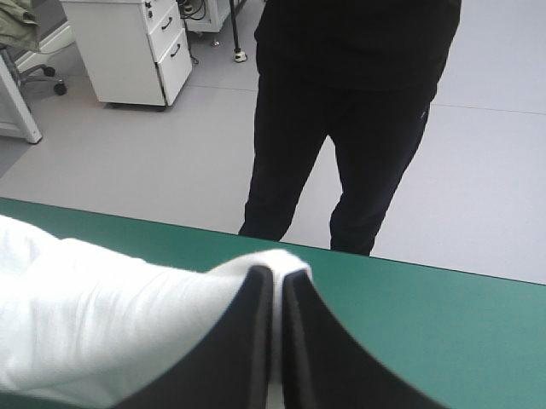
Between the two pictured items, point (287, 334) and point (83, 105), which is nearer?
point (287, 334)

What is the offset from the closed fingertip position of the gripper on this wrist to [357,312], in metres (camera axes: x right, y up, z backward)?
(0.106, -0.128, -0.409)

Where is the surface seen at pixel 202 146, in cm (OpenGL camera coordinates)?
(-32.9, 18.0, -199.5)

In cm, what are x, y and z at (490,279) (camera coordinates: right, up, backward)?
(28.7, -12.4, -55.7)

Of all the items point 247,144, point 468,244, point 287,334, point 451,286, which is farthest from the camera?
point 247,144

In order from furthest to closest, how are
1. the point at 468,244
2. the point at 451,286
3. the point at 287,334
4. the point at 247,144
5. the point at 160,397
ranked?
the point at 247,144
the point at 468,244
the point at 451,286
the point at 287,334
the point at 160,397

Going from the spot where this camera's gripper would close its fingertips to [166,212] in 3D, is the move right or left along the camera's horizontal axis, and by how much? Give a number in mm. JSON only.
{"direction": "left", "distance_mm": 424}

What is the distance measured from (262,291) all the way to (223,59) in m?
2.655

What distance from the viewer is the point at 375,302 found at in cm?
54.0

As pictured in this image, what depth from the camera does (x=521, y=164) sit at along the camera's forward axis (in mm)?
1743

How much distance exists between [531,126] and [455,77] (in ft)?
1.624

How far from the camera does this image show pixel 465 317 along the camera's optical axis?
0.520 metres

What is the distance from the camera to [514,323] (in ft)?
1.677

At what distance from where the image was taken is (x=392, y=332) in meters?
0.510

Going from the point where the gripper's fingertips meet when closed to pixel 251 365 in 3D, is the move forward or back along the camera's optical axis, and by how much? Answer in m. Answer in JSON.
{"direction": "back", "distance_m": 0.051}

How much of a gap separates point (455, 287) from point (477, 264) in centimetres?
97.5

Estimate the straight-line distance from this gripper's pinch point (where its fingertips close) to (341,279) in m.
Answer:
0.463

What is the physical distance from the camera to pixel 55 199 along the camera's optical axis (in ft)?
5.830

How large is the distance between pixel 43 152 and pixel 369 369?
2.250 metres

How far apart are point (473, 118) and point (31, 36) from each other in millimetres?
2290

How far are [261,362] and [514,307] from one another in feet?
1.828

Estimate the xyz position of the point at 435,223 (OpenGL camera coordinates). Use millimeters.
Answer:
(595, -142, -1543)

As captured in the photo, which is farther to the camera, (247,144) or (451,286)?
(247,144)

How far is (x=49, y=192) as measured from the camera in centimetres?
181.0

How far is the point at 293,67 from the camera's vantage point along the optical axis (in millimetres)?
743

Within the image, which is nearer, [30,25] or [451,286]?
[451,286]

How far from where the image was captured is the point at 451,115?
6.629 ft
